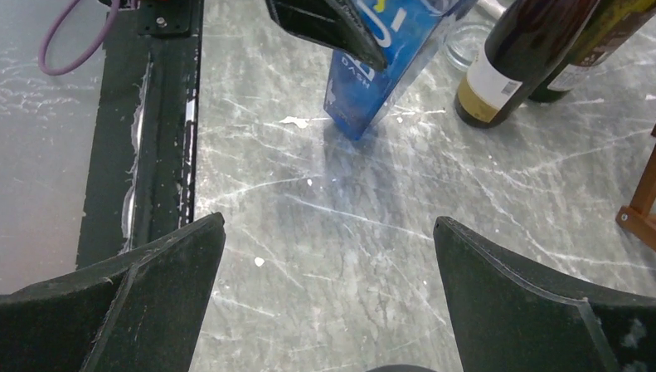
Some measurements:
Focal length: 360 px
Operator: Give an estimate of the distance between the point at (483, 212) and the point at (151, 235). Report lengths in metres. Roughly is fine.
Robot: The distance is about 0.38 m.
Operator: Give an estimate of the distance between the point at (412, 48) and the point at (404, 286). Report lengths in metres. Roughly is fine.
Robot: The distance is about 0.27 m.
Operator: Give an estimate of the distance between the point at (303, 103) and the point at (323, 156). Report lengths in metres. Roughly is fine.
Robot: The distance is about 0.08 m.
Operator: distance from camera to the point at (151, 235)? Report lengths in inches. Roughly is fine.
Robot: About 16 in.
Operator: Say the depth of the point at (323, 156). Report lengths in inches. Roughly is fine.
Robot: About 17 in from the camera.
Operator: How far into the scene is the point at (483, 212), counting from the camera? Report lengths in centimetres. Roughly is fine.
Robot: Close to 42 cm.
